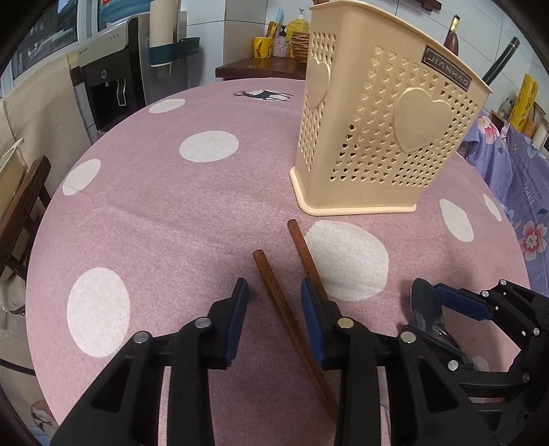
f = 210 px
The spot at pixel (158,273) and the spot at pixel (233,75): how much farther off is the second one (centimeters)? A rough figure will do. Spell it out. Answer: Forty-one centimetres
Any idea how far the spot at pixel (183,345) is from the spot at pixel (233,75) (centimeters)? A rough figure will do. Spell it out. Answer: Seventy-two centimetres
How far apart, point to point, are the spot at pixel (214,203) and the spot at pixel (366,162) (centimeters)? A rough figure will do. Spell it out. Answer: Twelve centimetres
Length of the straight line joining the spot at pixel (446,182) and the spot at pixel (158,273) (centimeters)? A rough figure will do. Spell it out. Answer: Thirty-seven centimetres
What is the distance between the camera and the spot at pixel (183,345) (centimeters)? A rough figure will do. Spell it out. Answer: Six centimetres
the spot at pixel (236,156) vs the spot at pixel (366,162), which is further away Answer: The spot at pixel (236,156)
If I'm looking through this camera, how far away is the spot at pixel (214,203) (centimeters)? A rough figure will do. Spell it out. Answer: Seventeen centimetres
